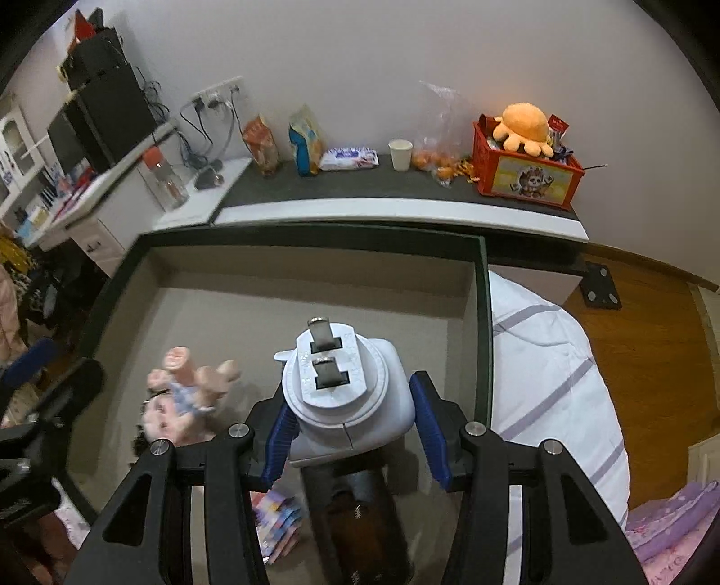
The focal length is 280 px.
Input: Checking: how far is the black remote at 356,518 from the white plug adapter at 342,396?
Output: It's about 0.083 m.
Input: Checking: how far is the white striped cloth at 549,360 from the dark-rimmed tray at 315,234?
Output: It's about 0.173 m.
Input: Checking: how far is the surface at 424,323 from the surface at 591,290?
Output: It's about 1.266 m.
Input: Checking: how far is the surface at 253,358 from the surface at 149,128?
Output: It's about 1.150 m.
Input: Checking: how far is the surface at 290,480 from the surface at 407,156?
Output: It's about 0.883 m.
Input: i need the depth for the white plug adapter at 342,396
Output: Depth: 0.083 m.
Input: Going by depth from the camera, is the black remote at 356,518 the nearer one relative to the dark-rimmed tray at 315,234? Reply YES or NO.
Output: YES
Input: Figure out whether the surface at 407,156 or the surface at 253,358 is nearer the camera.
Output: It's the surface at 253,358.
